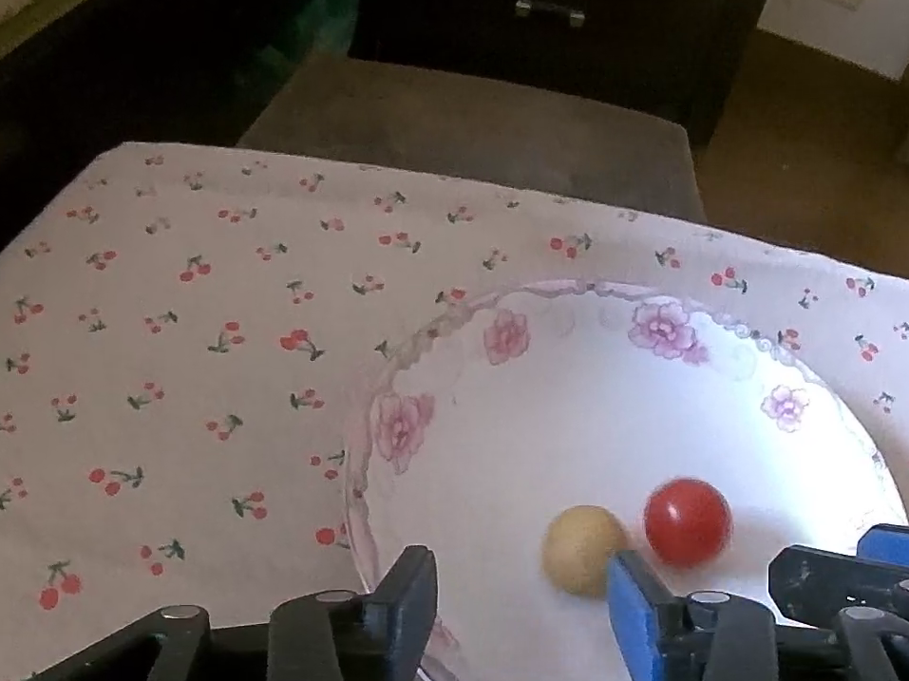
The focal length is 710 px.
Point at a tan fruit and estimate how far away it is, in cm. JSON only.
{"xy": [577, 550], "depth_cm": 20.4}
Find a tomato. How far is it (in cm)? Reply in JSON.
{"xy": [686, 522], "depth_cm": 21.2}
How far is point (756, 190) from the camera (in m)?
0.98
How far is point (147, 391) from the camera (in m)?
0.23
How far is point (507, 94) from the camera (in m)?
0.46
